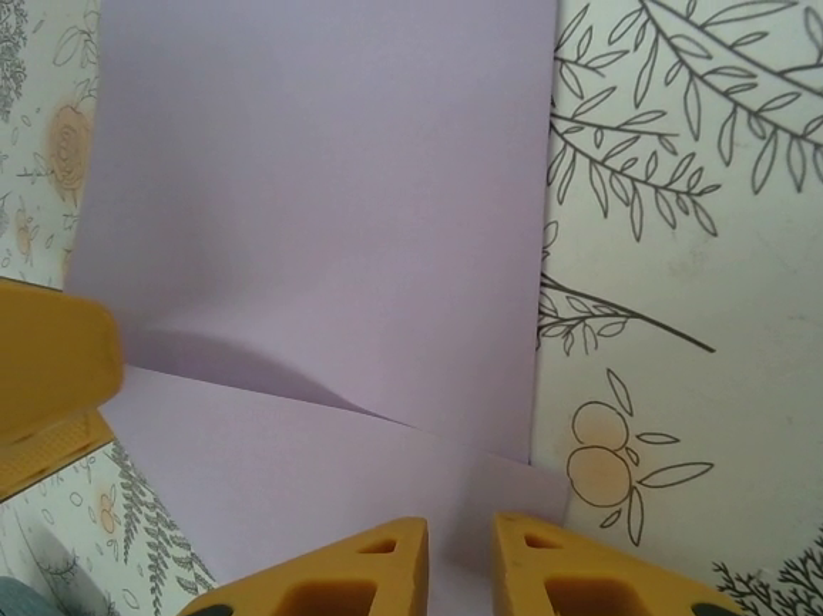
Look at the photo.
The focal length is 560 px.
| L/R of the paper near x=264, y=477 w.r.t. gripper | left |
